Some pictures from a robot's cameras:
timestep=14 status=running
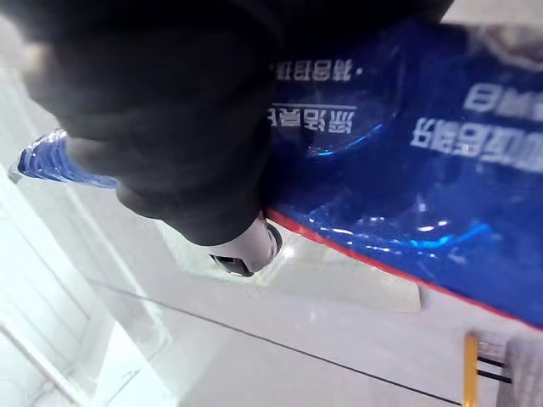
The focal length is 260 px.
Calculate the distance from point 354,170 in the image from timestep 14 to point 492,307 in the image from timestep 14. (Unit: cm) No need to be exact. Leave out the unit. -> 5
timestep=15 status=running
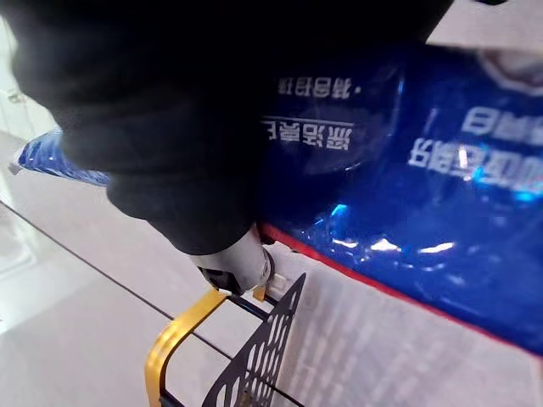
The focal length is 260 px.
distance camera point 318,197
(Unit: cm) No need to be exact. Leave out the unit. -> 8
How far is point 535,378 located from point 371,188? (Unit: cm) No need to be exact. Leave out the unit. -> 23
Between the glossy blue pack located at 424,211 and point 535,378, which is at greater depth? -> point 535,378
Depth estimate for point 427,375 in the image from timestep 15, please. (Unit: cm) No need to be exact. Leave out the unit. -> 22
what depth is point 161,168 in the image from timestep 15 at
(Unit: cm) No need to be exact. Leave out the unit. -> 6
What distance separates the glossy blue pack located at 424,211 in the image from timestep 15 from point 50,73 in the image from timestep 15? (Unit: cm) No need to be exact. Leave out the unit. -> 9
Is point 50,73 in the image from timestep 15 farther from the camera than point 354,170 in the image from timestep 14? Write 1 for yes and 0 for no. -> 0
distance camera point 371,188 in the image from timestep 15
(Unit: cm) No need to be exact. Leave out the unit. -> 7
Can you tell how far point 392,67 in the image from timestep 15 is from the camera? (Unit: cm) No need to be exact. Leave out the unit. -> 6
